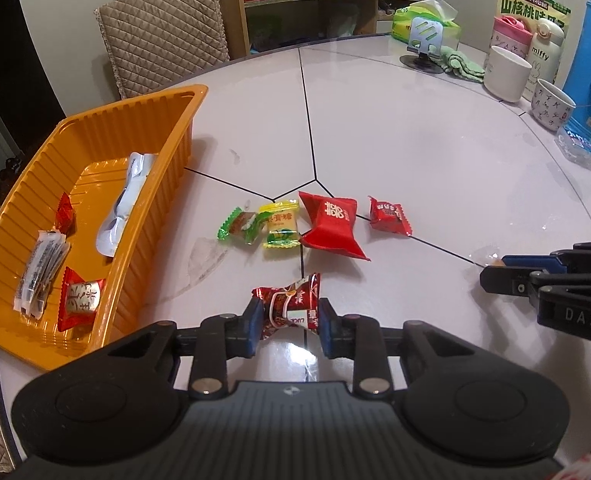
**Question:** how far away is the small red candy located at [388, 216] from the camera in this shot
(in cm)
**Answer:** Its depth is about 20.4 cm.

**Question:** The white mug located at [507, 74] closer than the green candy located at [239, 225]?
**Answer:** no

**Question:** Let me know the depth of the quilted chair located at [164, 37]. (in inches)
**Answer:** Close to 28.6 in.

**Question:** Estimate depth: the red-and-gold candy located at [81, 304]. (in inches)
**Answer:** The red-and-gold candy located at [81, 304] sits about 6.1 in away.

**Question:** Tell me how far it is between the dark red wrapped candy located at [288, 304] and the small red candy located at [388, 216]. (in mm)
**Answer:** Looks like 104 mm.

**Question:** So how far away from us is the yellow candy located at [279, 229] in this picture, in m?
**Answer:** 0.207 m.

